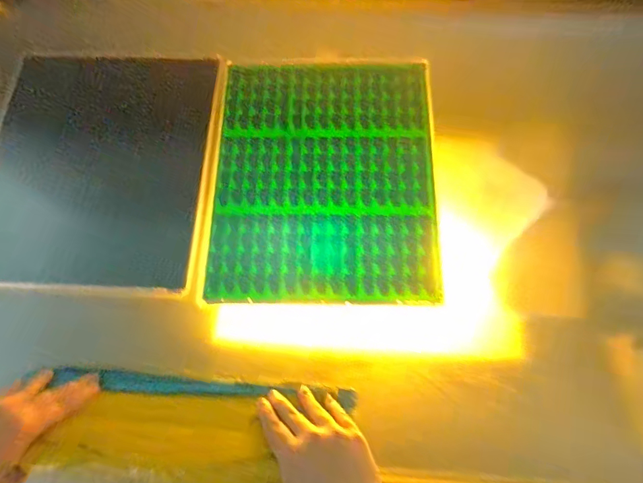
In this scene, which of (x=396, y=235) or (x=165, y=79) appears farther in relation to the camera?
(x=165, y=79)

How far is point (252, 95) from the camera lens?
62.5cm

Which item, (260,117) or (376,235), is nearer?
(376,235)

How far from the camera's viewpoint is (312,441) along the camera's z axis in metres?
0.375

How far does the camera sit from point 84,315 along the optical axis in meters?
0.554

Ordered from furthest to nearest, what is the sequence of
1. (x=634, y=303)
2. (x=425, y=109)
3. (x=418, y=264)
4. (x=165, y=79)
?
1. (x=165, y=79)
2. (x=634, y=303)
3. (x=425, y=109)
4. (x=418, y=264)

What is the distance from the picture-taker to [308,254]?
54.6 cm

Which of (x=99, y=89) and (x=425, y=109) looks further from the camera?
(x=99, y=89)

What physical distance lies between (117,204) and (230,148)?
394 millimetres

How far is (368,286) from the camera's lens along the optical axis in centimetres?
52.2

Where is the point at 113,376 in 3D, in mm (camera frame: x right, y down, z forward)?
(-255, 166, 478)

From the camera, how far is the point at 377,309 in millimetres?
774

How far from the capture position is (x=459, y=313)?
76.4 cm

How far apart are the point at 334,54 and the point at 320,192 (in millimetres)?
402

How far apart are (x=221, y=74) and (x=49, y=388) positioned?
0.502 metres

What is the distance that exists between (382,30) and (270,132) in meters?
0.343

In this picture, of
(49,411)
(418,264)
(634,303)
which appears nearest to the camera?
(49,411)

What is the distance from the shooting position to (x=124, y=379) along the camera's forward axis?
0.476 metres

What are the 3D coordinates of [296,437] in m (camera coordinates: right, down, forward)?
(-0.024, 0.190, 0.379)

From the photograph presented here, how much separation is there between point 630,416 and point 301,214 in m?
0.678

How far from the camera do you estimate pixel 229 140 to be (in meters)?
0.598

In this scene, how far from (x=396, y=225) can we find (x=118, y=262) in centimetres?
63.5

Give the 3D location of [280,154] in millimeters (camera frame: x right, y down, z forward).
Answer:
(-62, -131, 592)
